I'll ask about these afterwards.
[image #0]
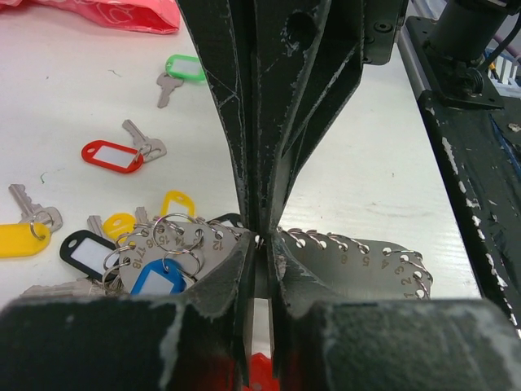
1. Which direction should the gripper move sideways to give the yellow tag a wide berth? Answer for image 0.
right
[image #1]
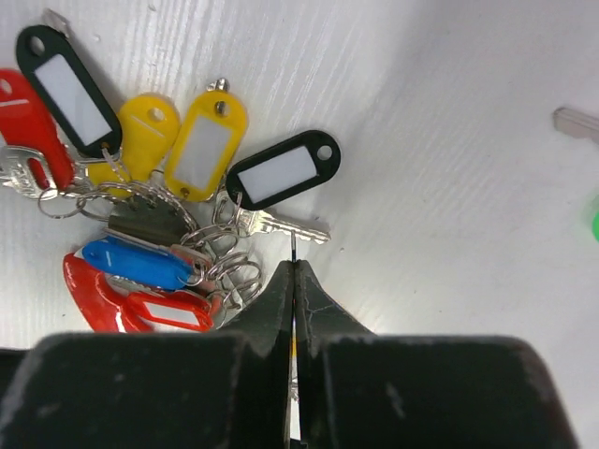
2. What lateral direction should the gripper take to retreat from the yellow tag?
right
